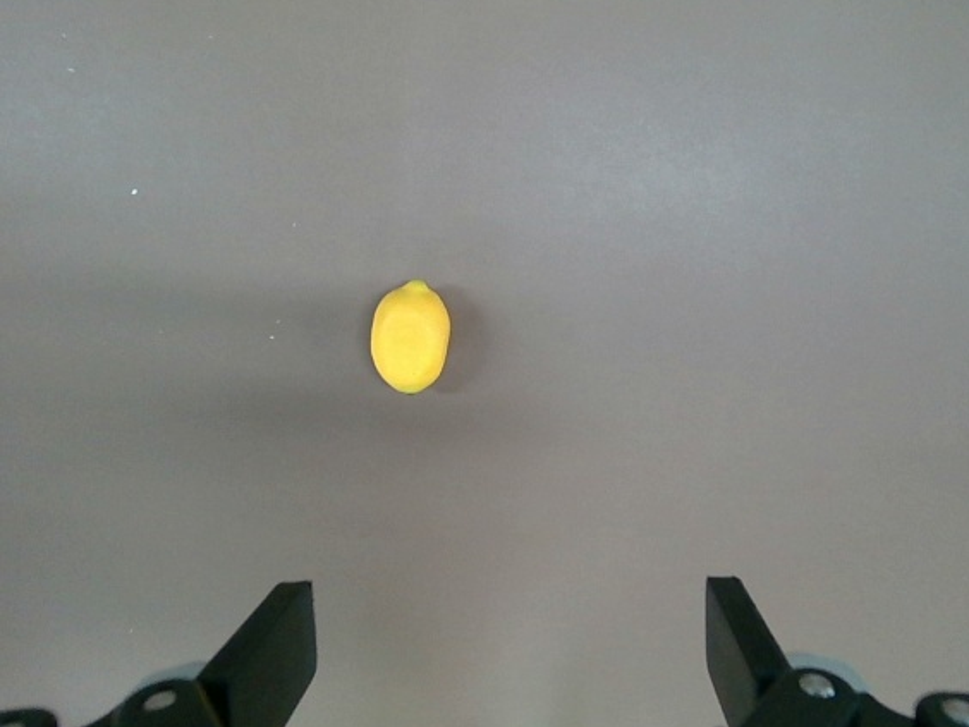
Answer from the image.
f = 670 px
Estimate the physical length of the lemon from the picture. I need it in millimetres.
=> Best guess, 88 mm.
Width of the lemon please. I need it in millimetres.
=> roughly 60 mm
